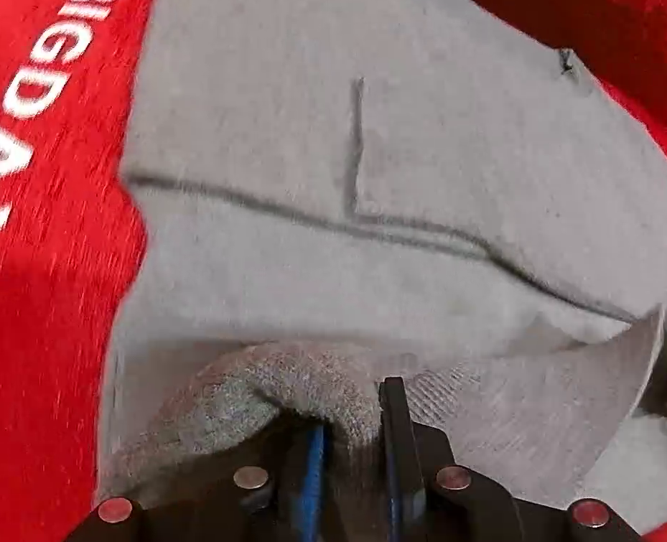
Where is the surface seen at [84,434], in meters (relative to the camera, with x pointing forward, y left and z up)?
(0.148, 0.100, -0.064)

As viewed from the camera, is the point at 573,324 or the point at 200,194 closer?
the point at 200,194

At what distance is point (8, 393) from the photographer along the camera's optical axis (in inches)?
5.52

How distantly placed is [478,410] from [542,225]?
4.95 inches

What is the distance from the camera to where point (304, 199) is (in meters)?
0.186

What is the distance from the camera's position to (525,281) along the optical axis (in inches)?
8.69

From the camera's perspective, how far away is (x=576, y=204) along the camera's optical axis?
0.250m

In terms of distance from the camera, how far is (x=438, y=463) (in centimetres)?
8.1

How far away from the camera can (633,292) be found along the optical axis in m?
0.246

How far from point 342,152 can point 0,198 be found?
16.2 cm

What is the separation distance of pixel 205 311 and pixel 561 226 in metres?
0.202

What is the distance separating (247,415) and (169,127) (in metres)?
0.128

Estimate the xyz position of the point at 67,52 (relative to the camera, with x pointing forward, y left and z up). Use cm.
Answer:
(18.1, 14.2, 11.5)

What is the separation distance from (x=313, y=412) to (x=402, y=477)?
0.098ft

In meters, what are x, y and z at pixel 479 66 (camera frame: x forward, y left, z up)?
(0.264, -0.096, 0.138)

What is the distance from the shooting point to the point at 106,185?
6.82 inches

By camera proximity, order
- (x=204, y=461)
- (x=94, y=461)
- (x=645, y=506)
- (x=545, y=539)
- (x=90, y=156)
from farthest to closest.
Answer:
(x=645, y=506) > (x=90, y=156) > (x=94, y=461) > (x=204, y=461) > (x=545, y=539)

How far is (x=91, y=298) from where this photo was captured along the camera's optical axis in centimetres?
16.0

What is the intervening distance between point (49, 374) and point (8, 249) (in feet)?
0.185

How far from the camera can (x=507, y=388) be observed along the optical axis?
0.533 feet

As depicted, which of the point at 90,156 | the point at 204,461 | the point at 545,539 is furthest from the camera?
the point at 90,156

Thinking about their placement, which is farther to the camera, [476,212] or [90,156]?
[476,212]
